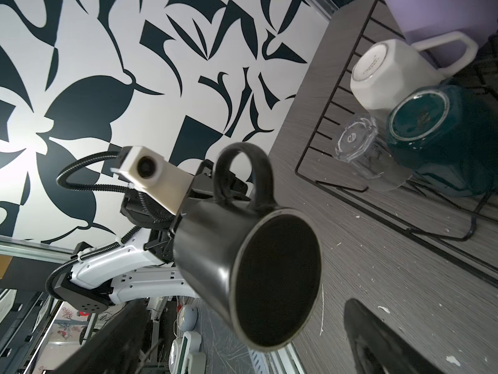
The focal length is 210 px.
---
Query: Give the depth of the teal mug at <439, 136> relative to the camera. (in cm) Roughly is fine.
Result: Approx. 18cm
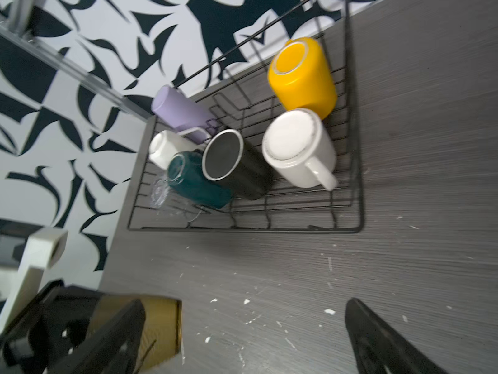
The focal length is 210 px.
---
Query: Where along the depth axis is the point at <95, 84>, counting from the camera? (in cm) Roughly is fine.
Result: Approx. 72cm
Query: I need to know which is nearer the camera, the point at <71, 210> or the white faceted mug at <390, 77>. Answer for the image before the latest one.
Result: The white faceted mug at <390, 77>
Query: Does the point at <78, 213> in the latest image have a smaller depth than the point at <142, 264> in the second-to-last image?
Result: No
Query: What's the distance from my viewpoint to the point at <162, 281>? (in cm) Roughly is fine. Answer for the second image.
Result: Approx. 49cm
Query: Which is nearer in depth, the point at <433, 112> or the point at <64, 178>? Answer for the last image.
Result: The point at <433, 112>
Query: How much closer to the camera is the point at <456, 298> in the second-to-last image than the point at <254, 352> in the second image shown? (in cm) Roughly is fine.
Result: 9cm
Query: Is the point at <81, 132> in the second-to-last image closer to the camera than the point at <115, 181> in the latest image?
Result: Yes
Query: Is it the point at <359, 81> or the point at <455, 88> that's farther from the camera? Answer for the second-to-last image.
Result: The point at <359, 81>
